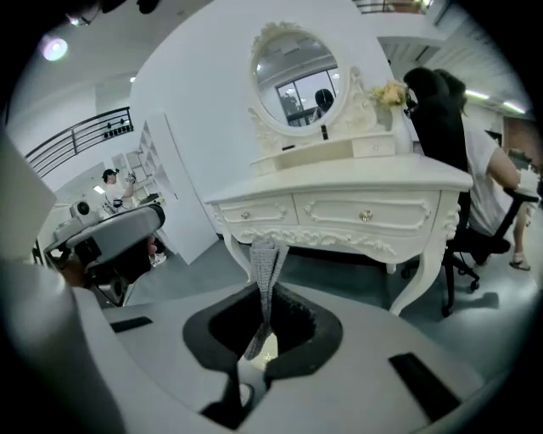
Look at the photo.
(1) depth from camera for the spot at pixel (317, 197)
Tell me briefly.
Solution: The distance from the camera to the spot at pixel (317, 197) is 33.3 centimetres.
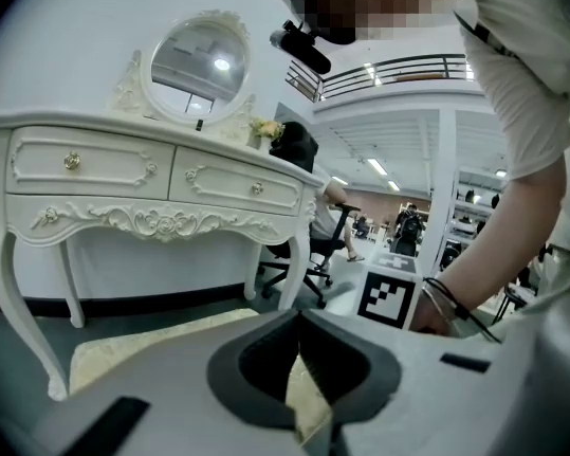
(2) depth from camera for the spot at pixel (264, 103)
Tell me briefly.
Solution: The distance from the camera to the spot at pixel (264, 103) is 76.4 centimetres.
